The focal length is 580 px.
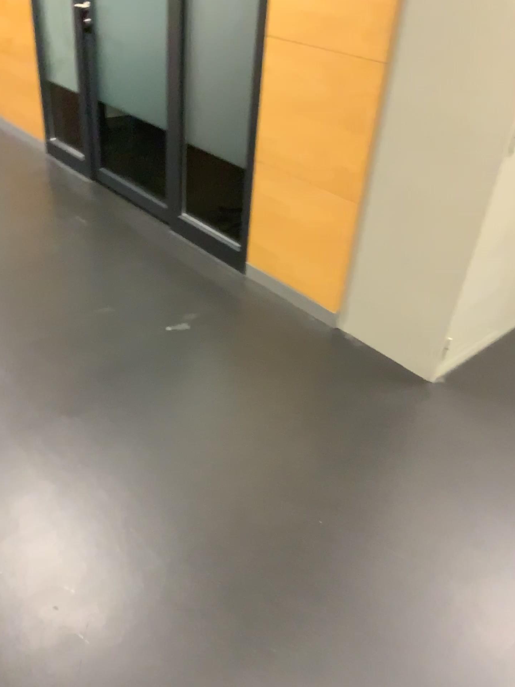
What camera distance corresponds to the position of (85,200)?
350 centimetres

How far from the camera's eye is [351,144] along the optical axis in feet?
7.18

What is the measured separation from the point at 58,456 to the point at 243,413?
63 cm

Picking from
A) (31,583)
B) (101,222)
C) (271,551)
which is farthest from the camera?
(101,222)

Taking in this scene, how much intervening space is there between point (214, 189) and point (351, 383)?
1.93 metres

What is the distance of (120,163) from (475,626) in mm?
3509

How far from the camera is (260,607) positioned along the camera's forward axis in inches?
57.0

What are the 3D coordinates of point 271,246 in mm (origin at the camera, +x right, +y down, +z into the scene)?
(65, -464, 2752)

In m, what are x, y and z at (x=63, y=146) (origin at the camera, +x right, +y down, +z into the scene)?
(-1.38, -1.40, 4.07)

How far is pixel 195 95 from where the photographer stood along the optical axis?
2853 millimetres

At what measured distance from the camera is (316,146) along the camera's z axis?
2.33 m

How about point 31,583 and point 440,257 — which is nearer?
point 31,583

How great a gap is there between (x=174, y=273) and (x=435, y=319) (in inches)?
51.3

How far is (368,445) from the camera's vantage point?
1.96 meters

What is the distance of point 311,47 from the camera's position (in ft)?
7.17

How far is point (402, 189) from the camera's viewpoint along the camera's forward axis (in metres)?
2.11

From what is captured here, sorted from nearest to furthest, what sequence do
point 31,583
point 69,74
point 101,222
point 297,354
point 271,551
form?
point 31,583, point 271,551, point 297,354, point 101,222, point 69,74

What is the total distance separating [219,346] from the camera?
2.38m

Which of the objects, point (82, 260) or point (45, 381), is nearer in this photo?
point (45, 381)

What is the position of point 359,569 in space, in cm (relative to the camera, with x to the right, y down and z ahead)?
(28, 61, 157)

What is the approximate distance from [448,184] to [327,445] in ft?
3.22

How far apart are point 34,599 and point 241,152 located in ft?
6.88

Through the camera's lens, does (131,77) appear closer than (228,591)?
No
